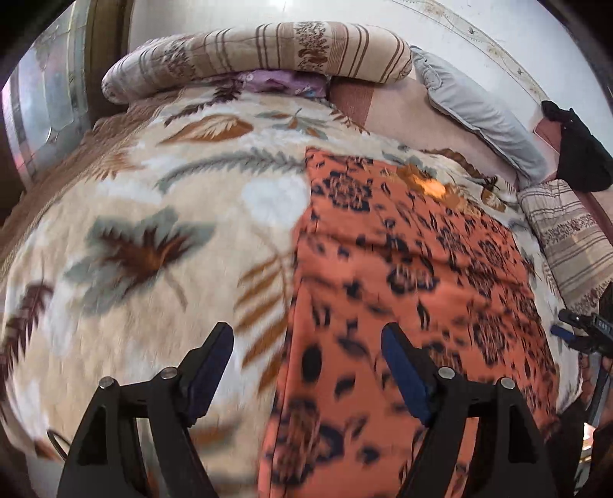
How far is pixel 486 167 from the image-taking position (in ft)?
1.80

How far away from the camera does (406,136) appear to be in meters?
0.55

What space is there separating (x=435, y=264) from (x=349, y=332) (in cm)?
14.6

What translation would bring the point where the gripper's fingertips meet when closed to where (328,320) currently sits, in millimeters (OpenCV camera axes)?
(18, 11, 53)

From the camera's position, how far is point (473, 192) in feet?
1.70

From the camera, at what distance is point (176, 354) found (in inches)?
5.61

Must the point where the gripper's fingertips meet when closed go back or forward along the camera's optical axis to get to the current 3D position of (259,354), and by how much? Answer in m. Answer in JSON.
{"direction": "forward", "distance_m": 0.030}

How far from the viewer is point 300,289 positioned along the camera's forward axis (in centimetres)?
19.2

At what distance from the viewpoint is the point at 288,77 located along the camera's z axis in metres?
0.41

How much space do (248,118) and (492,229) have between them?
1.855 feet

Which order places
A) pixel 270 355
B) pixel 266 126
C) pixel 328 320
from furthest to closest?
pixel 266 126, pixel 328 320, pixel 270 355

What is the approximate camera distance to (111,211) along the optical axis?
0.646 feet

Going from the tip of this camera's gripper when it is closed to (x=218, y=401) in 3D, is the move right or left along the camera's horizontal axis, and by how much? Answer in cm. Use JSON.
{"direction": "left", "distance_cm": 5.9}

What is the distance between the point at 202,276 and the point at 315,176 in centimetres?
19.2

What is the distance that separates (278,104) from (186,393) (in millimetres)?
571

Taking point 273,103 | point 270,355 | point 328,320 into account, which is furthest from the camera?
point 273,103

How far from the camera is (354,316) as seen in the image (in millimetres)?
194

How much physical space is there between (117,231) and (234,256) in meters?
0.13

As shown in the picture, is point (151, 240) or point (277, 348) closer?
point (277, 348)

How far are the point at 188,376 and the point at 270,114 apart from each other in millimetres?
505

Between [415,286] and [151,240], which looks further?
[415,286]

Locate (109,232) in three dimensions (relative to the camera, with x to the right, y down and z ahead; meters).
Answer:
(-0.204, -0.032, 0.180)

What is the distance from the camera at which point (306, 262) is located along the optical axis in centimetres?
21.4

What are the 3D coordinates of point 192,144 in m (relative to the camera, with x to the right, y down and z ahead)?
(-0.182, -0.191, 0.311)

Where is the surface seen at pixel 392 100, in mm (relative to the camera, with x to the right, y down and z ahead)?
(234, -440, 493)

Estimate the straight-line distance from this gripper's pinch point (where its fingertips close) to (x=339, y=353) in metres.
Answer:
0.06

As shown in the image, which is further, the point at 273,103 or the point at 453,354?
the point at 273,103
